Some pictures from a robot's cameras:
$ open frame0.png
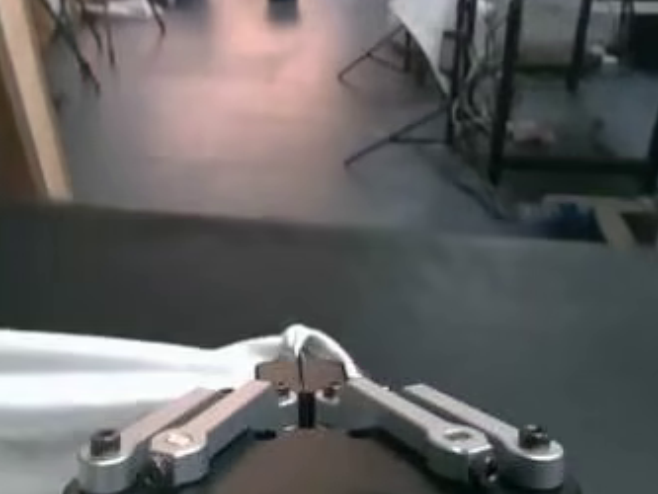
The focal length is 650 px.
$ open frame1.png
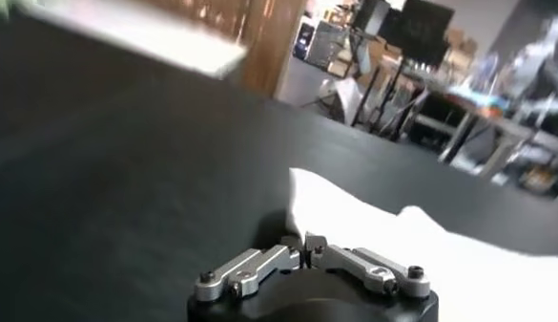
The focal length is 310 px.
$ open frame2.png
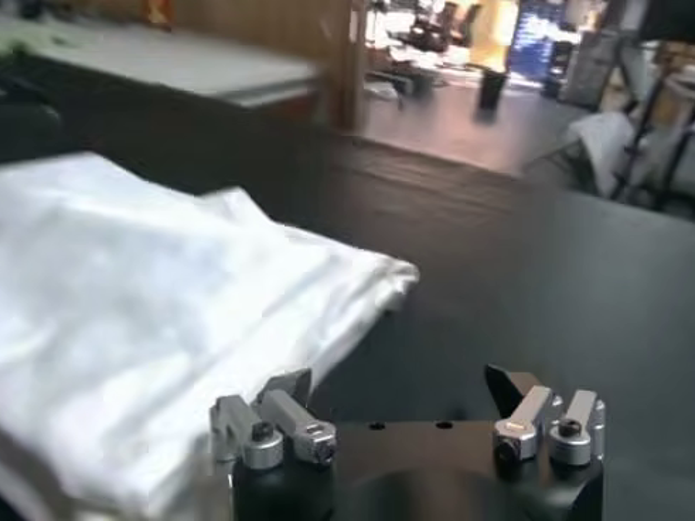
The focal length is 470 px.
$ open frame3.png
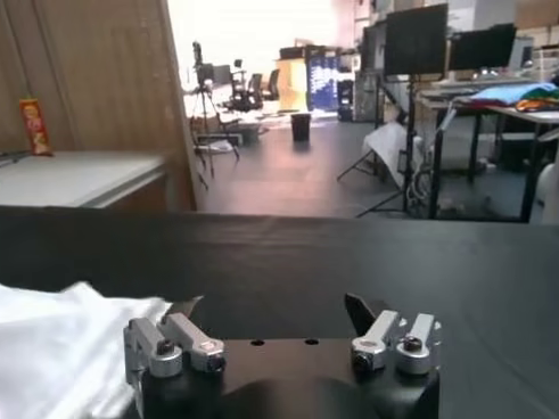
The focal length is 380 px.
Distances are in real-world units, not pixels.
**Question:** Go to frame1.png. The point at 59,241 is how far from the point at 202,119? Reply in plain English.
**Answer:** A string stretched from the point at 202,119 to the point at 59,241 would measure 0.24 meters.

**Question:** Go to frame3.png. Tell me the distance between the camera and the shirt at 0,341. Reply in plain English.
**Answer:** The camera is separated from the shirt at 0,341 by 0.35 meters.

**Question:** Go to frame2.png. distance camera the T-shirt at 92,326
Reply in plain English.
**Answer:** The distance between the camera and the T-shirt at 92,326 comes out to 0.24 meters.

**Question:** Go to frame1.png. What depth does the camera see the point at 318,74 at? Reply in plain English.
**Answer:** Looking through the camera, the point at 318,74 is about 5.44 meters away.

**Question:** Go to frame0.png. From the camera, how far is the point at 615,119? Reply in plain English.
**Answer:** The image puts the point at 615,119 at a depth of 2.80 meters.

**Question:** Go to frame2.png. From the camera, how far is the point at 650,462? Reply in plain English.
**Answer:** The point at 650,462 lies at roughly 0.21 meters from the camera.

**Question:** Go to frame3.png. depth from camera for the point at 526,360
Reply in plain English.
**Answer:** In camera coordinates, the point at 526,360 has a depth of 0.33 meters.

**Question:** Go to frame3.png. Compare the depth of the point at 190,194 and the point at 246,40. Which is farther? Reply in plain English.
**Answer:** Comparing the point at 190,194 with the point at 246,40, the object at greater depth is the point at 246,40.

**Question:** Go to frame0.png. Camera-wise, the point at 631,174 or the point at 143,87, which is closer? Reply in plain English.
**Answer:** In the comparison between the point at 631,174 and the point at 143,87, the closer to the camera is the point at 631,174.

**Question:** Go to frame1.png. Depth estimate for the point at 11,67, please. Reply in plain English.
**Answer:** The point at 11,67 sits 0.37 meters from the camera.

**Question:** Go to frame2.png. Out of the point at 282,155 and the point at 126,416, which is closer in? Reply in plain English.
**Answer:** Comparing the point at 282,155 with the point at 126,416, the nearer to the camera is the point at 126,416.

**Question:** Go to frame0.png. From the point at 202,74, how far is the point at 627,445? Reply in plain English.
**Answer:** The Euclidean distance from the point at 202,74 to the point at 627,445 measures 3.31 meters.

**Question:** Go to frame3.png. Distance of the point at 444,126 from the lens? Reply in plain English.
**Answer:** The scene depth at the point at 444,126 is 1.99 meters.

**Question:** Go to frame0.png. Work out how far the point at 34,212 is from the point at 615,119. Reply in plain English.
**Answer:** Straight-line distance, the point at 34,212 to the point at 615,119: 2.75 meters.

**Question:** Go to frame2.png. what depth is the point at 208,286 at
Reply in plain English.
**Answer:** The image puts the point at 208,286 at a depth of 0.27 meters.

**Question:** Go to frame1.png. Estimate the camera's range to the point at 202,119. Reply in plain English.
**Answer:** The scene depth at the point at 202,119 is 0.41 meters.

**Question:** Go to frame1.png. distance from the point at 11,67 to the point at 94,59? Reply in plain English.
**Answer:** From the point at 11,67 to the point at 94,59 it is 0.11 meters.

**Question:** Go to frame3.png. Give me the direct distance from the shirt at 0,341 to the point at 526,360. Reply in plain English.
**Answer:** The segment joining the shirt at 0,341 and the point at 526,360 has a length of 0.49 meters.

